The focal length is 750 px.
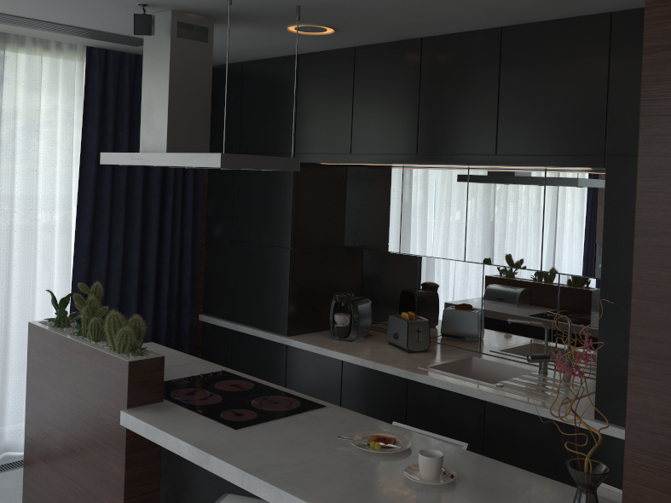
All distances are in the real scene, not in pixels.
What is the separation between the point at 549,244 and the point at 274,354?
1.91 metres

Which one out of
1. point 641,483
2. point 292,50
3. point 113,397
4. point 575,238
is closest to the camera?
point 641,483

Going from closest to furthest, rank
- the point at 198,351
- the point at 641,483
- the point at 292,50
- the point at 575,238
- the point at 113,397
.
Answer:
the point at 641,483
the point at 113,397
the point at 575,238
the point at 292,50
the point at 198,351

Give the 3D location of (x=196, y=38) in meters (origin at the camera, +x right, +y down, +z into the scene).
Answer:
(-0.68, -1.04, 3.63)

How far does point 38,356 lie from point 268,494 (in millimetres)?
1874

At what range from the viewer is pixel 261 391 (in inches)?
141

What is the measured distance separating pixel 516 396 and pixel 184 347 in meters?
2.65

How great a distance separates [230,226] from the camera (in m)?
5.22

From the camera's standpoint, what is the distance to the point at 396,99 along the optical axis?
4100 mm

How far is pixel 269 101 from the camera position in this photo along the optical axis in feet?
16.0

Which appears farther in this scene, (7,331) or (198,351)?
(198,351)

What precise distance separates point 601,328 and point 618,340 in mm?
87

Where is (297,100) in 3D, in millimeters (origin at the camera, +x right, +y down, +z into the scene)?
(-242, -952, 4683)

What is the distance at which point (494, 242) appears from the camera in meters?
4.26

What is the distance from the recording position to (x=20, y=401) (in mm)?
4723

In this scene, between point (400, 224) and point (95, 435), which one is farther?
point (400, 224)

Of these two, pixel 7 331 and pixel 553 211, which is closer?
pixel 553 211

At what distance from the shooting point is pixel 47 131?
4.68 m

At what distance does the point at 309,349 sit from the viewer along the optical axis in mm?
4643

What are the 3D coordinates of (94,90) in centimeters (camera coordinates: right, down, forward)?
(-155, -103, 476)

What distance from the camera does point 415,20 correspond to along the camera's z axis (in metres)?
3.57

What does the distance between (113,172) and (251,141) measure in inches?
36.5

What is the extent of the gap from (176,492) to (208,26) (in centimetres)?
218
